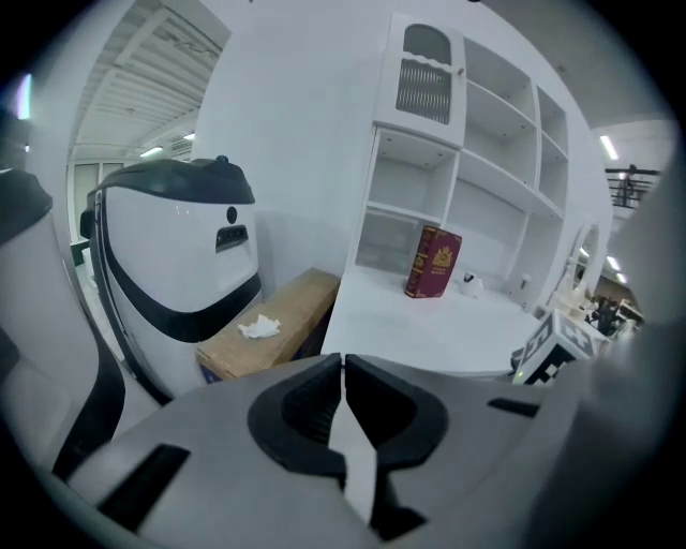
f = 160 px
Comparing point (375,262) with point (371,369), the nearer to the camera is point (371,369).
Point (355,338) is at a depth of 287 mm.
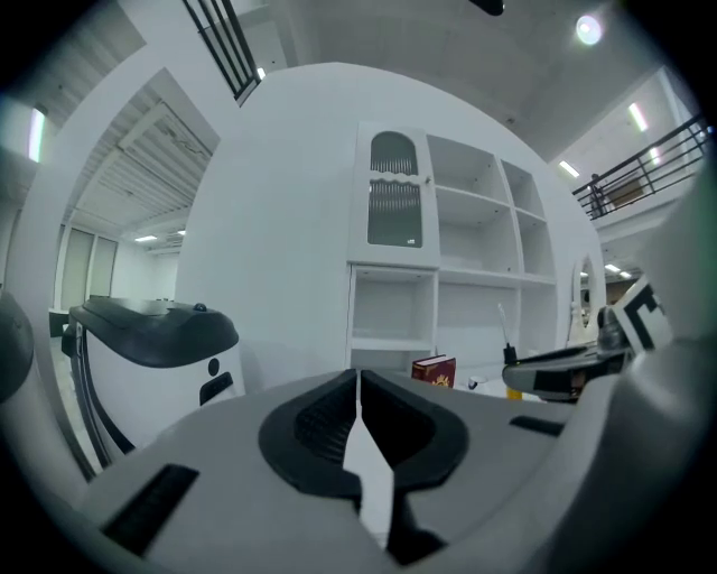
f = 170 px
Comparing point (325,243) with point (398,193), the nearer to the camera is point (398,193).
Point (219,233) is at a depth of 825 mm.
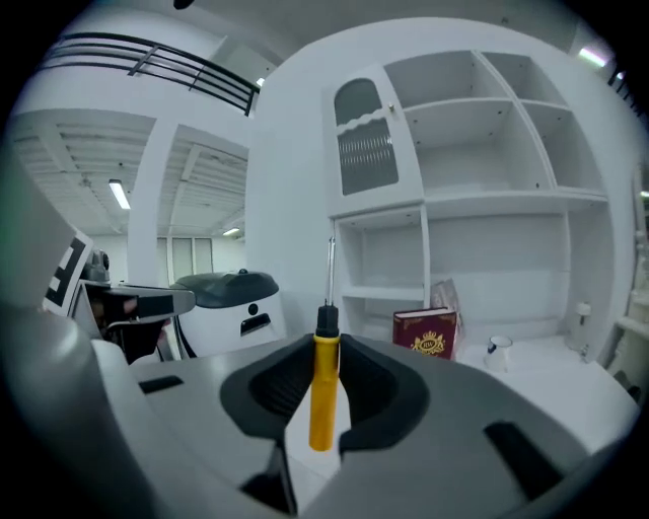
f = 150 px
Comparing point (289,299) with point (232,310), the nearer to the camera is point (232,310).
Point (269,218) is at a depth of 1159 mm.
